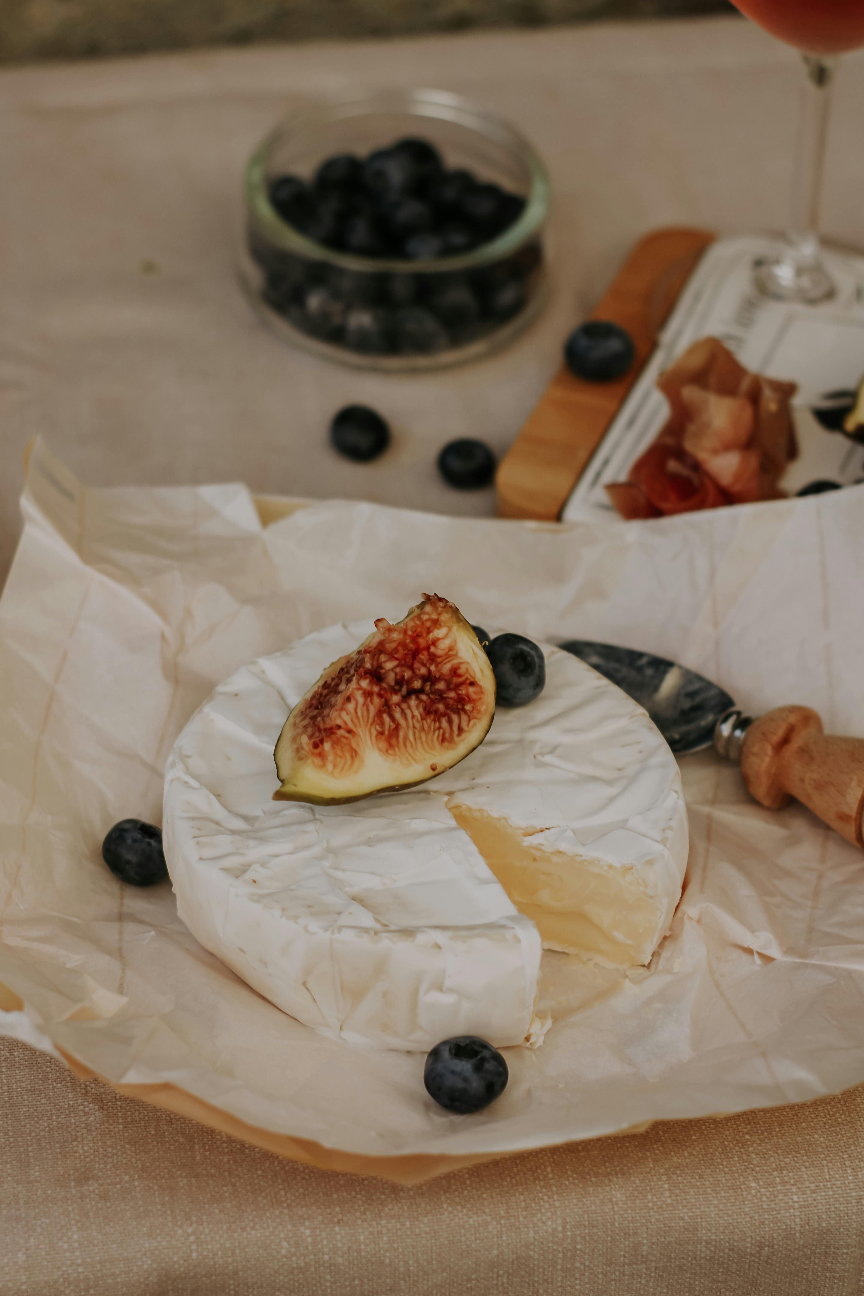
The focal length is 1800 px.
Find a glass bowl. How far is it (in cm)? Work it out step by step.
Pixel: (396, 287)
Opposite edges: (246, 243), (542, 240)
Span in pixels = √((542 - 246)² + (243 - 240)²) = 296 px
True span ≈ 8.8 cm
Depth = focal length · true span / span in pixels = 1800 · 8.8 / 296 = 53.5 cm
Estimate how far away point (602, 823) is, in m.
0.395
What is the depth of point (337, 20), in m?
0.663
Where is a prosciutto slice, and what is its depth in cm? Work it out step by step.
Pixel: (711, 438)
Opposite edges: (631, 519), (766, 379)
Span in pixels = √((766 - 631)² + (519 - 379)²) = 194 px
True span ≈ 5.1 cm
Depth = focal length · true span / span in pixels = 1800 · 5.1 / 194 = 47.3 cm
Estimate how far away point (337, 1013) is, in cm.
37.4
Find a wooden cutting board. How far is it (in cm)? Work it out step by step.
Pixel: (596, 403)
Opposite edges: (513, 515), (687, 230)
Span in pixels = √((687 - 513)² + (515 - 230)²) = 334 px
True span ≈ 9.4 cm
Depth = focal length · true span / span in pixels = 1800 · 9.4 / 334 = 50.7 cm
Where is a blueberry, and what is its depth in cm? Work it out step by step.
Pixel: (464, 1075)
Opposite edges: (424, 1072), (507, 1076)
Span in pixels = √((507 - 424)² + (1076 - 1072)²) = 83 px
True span ≈ 1.7 cm
Depth = focal length · true span / span in pixels = 1800 · 1.7 / 83 = 36.9 cm
